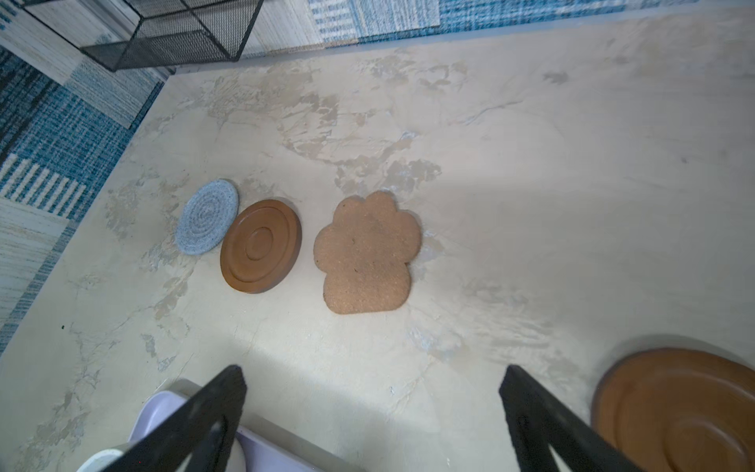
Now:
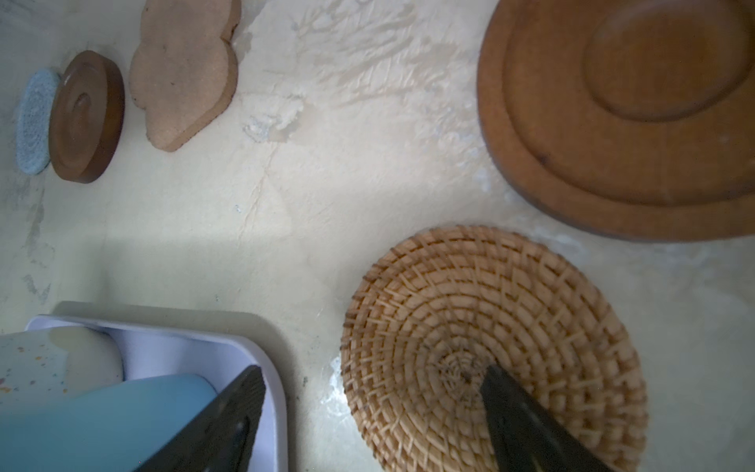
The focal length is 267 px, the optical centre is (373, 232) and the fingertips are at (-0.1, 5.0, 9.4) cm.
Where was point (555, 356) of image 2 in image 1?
out of view
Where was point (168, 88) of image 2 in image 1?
[352, 272]
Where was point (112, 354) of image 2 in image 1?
[243, 464]
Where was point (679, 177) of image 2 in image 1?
out of view
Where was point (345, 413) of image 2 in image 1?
out of view
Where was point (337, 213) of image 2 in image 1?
[479, 437]
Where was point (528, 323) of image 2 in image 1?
out of view
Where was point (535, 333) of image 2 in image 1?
out of view
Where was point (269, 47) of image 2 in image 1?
[439, 286]
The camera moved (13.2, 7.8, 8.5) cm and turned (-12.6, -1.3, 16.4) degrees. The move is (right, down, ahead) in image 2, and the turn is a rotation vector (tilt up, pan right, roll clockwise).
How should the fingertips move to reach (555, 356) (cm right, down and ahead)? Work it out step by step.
In image 1: out of view, so can't triangulate
Estimated depth ≈ 8.9 cm
Right of the camera ≈ 6.1 cm
Down from the camera ≈ 3.9 cm
From the fingertips = (right, down, depth) - fingertips = (6.1, 3.9, 8.9) - (-0.1, 5.0, 9.4) = (6.2, -1.1, -0.5) cm
Is that point where the fingertips would close? no
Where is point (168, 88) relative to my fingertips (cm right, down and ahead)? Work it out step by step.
In image 1: (352, 272)
Lens distortion: small
Without the rotation = (352, 272) rotated by (12.6, 1.3, -16.4) degrees = (362, 217)
Disparity in x = 362 - 168 = 194 px
Pixels from centre = 362 - 373 = -11 px
Depth = (focal length * move right - pixels from centre * move ahead) / disparity = (267 * 13.2 - (-11) * 8.5) / 194 = (3524.4 - (-93.5)) / 194 = 3617.9 / 194 = 18.6 cm
Right of the camera ≈ -14.3 cm
Down from the camera ≈ -9.5 cm
From the fingertips = (right, down, depth) - fingertips = (-14.3, -9.5, 18.6) - (-0.1, 5.0, 9.4) = (-14.2, -14.5, 9.2) cm
Is that point where the fingertips would close? no
